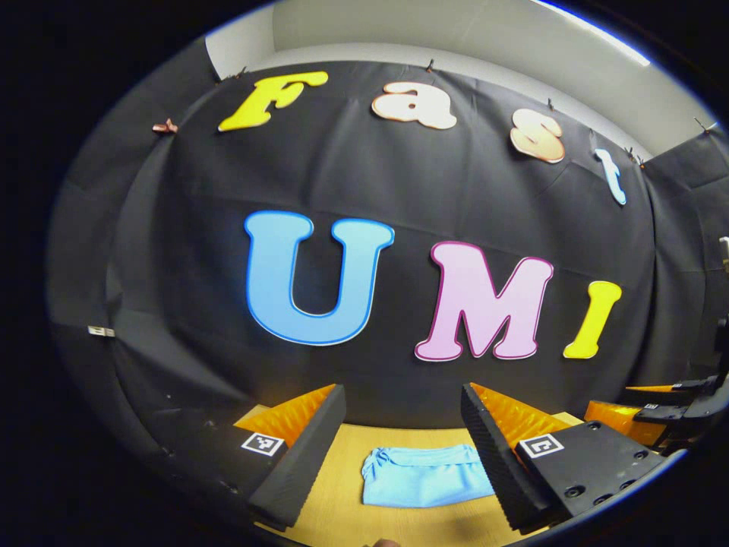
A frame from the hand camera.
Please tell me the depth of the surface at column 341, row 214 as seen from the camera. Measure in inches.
roughly 20.1 in
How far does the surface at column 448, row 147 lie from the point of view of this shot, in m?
roughly 0.536 m
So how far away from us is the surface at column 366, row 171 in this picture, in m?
roughly 0.523 m
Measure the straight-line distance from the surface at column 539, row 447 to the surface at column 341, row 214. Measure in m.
roughly 0.523 m
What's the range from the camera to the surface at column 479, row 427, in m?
roughly 0.083 m
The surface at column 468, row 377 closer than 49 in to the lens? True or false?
true
